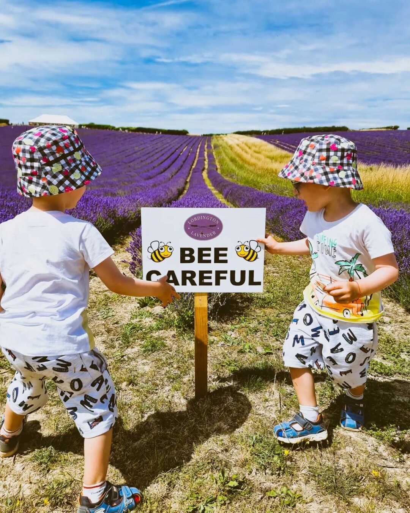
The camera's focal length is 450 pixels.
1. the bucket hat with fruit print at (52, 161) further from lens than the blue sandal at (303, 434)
no
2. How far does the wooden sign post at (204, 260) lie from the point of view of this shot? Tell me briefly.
It's roughly 1.52 meters from the lens.
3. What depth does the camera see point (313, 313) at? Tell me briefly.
The depth is 1.40 meters.
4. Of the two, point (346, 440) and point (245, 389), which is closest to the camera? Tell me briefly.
It's point (346, 440).
